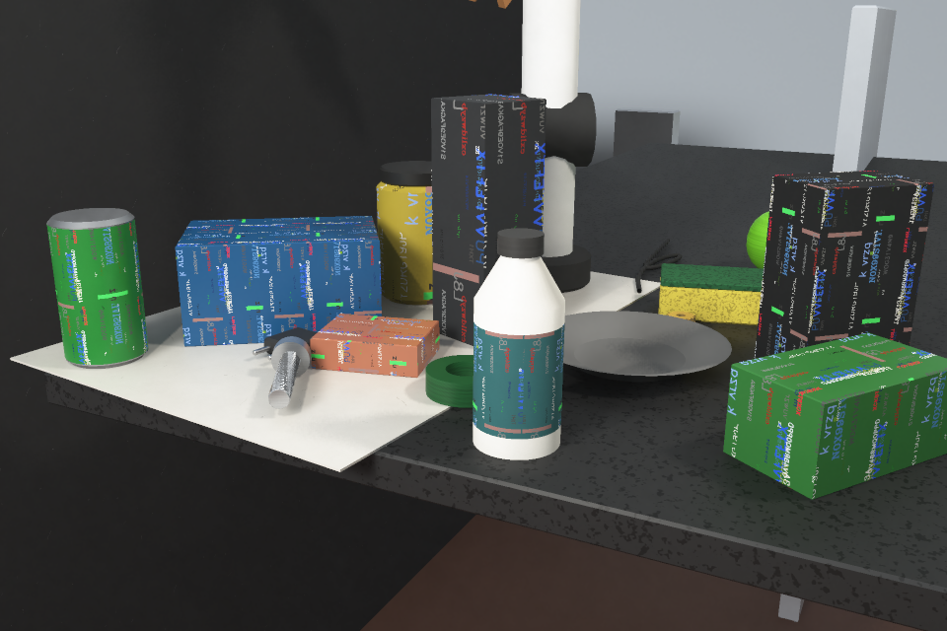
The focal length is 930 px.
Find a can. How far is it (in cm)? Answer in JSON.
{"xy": [98, 287], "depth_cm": 73.9}
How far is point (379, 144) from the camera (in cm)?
172.4
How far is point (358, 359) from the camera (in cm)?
75.3
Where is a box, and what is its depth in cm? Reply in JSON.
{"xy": [375, 345], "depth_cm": 74.6}
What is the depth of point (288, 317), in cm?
82.1
